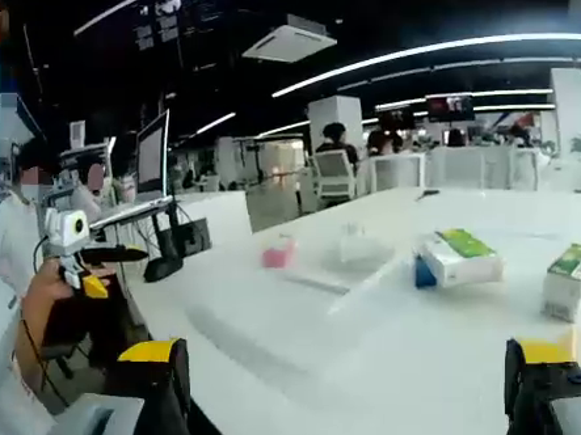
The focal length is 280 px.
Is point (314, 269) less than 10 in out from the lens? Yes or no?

No.

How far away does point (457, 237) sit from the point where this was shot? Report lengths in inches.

Approximately 13.1 in.

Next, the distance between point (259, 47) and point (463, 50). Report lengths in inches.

Approximately 132.3 in.

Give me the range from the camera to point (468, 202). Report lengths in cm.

Approximately 76.0 cm.

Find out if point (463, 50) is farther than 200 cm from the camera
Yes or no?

Yes.

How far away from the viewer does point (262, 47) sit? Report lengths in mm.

Approximately 3112 mm.

